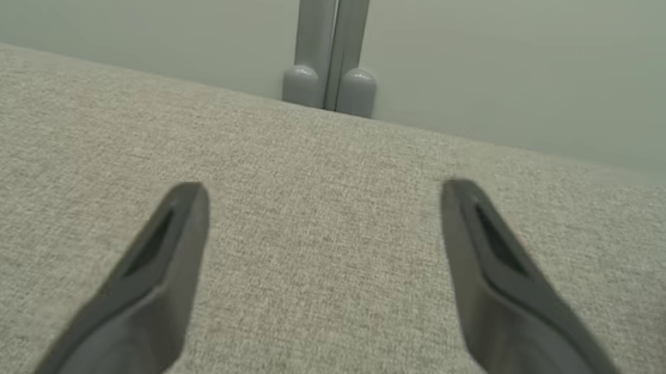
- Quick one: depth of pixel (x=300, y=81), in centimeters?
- Pixel (x=300, y=81) sits about 61.5 centimetres away.
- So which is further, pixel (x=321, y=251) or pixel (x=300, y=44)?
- Pixel (x=300, y=44), I'd say.
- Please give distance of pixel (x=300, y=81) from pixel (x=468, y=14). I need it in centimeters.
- Straight line: 18.0 centimetres.
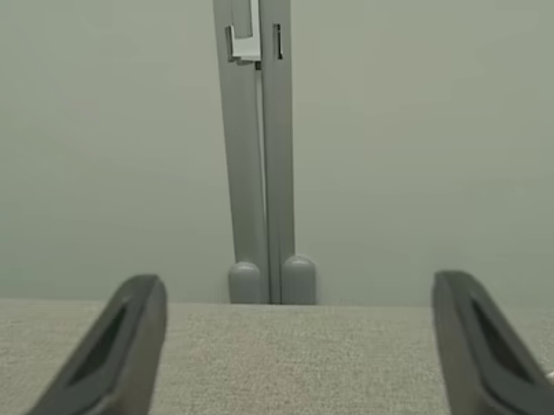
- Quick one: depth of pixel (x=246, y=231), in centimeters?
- Pixel (x=246, y=231) sits about 74.3 centimetres away.
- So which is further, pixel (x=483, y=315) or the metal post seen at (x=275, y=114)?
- The metal post seen at (x=275, y=114), I'd say.
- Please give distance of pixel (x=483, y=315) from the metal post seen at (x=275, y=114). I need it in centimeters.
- Straight line: 61.6 centimetres.
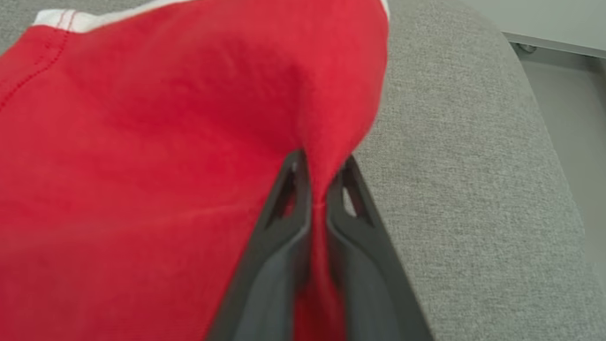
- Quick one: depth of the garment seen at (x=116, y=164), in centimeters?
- The garment seen at (x=116, y=164) sits about 14.8 centimetres away.
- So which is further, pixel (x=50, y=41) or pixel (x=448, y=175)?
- Pixel (x=448, y=175), I'd say.
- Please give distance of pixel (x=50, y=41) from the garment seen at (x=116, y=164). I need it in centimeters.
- Straight line: 6.6 centimetres.
